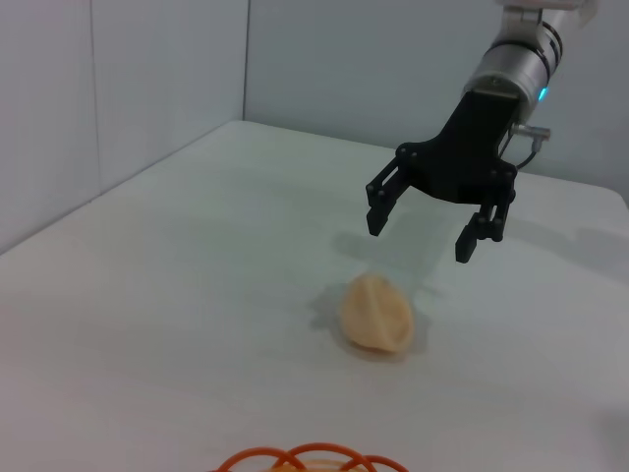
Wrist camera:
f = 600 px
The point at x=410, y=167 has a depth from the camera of 46.6 cm.
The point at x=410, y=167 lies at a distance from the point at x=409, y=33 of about 42.5 cm.
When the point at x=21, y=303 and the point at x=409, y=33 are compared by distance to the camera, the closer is the point at x=21, y=303.
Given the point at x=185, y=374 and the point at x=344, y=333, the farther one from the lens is the point at x=344, y=333.
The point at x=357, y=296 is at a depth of 45.8 cm.
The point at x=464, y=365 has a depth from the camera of 45.5 cm.
